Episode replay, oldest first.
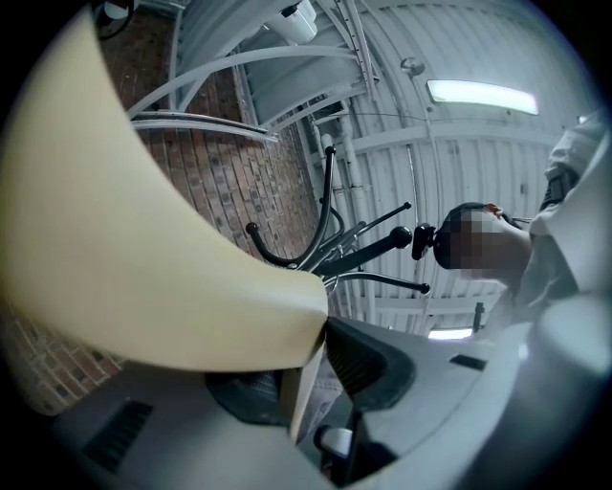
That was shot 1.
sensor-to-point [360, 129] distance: 1.22m.
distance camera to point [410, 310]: 1.55m.
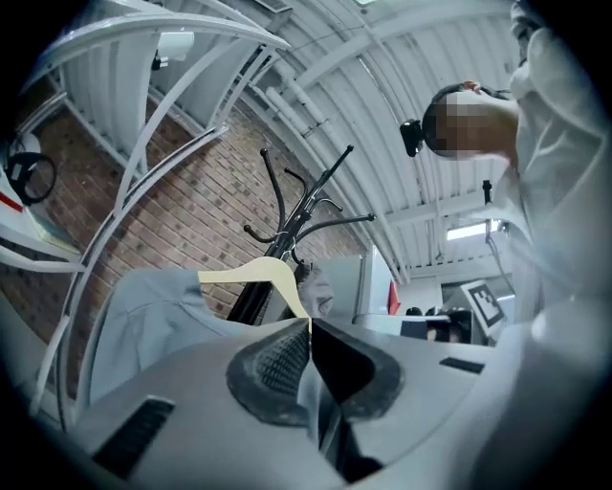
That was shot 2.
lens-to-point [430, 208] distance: 1.55m.
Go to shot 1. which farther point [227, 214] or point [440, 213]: Point [440, 213].
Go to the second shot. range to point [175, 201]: 0.54m.
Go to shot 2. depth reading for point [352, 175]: 1.36m.
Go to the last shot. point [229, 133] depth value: 0.79m.
